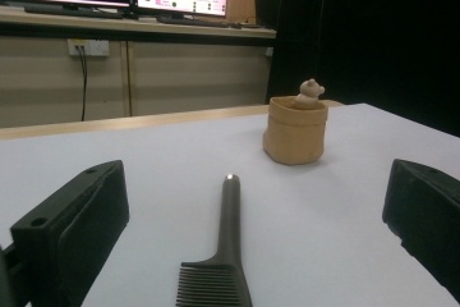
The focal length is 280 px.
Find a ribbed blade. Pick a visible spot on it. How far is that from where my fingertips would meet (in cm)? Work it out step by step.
Where the fingertips would meet: at (251, 169), depth ~ 11.2 cm
Ribbed blade: at (208, 287), depth ~ 18.7 cm
Forward = object depth - fingertip depth = 18.7 - 11.2 = 7.5 cm
Right of the fingertips ~ -2.2 cm
Down from the fingertips ~ 8.4 cm
Distance = sqrt(forward**2 + right**2 + down**2) = sqrt(7.5**2 + (-2.2)**2 + 8.4**2) = 11.5 cm
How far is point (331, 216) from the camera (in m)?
0.284
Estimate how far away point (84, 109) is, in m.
1.368
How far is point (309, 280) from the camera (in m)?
0.211
